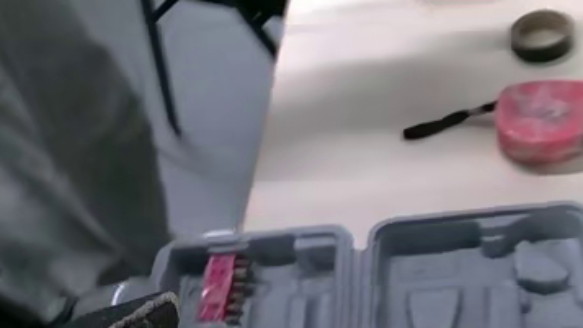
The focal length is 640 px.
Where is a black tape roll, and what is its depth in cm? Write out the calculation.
Location: (542, 35)
Opposite edges: (511, 36), (572, 36)
Span in the image = 572 - 511 = 61 px
Actual span: about 4.0 cm
Depth = focal length * actual span / span in the image = 640 * 4.0 / 61 = 42.0 cm
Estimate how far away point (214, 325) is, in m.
0.347
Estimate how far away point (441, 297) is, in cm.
33.5
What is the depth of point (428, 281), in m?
0.346
